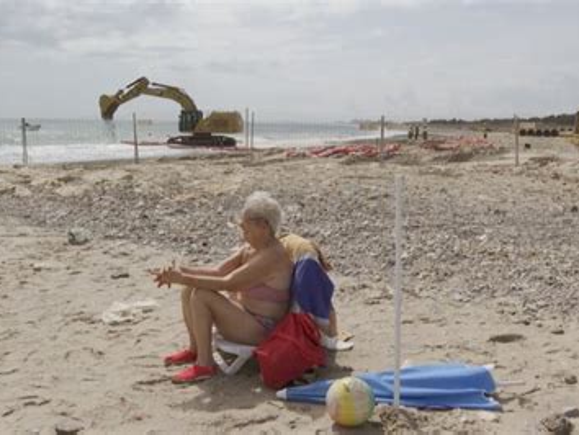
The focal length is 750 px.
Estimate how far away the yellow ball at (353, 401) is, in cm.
328.1
